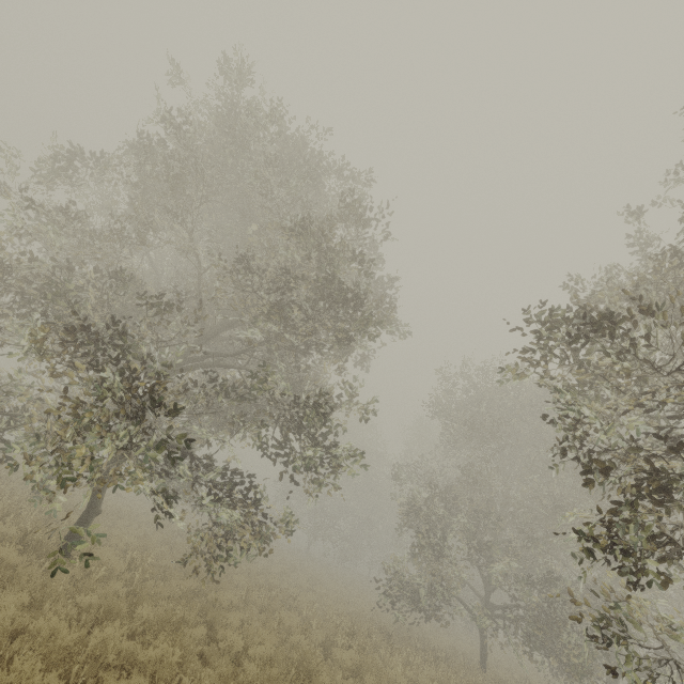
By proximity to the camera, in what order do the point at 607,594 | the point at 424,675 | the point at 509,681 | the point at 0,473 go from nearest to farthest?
the point at 607,594, the point at 424,675, the point at 0,473, the point at 509,681

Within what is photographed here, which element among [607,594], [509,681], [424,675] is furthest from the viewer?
[509,681]

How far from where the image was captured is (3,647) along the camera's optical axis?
15.5 feet

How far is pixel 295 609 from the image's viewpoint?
12.6 m

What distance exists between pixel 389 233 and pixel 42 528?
1233 cm

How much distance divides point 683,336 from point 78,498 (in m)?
21.7

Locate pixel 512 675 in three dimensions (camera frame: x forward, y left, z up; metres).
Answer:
(16.05, -8.00, -15.67)

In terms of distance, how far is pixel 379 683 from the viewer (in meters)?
8.54

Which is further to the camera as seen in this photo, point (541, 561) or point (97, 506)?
point (541, 561)

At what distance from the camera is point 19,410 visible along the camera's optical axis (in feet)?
33.3

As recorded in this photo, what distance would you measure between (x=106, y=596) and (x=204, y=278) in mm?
11011

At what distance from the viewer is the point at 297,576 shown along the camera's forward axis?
68.9 feet

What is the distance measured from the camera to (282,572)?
18266mm

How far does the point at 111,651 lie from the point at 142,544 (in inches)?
317

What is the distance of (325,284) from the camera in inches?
338

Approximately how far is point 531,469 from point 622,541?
15828mm

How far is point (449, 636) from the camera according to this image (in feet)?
69.1

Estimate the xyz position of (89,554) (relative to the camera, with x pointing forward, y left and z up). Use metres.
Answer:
(5.13, 3.79, -3.18)

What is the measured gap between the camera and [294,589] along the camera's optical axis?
15133 millimetres

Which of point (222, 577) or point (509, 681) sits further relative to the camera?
point (509, 681)

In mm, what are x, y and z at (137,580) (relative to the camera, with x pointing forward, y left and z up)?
(8805, 5269, -6150)

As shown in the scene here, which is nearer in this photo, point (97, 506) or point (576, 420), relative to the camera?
point (576, 420)

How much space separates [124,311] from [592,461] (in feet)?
45.6
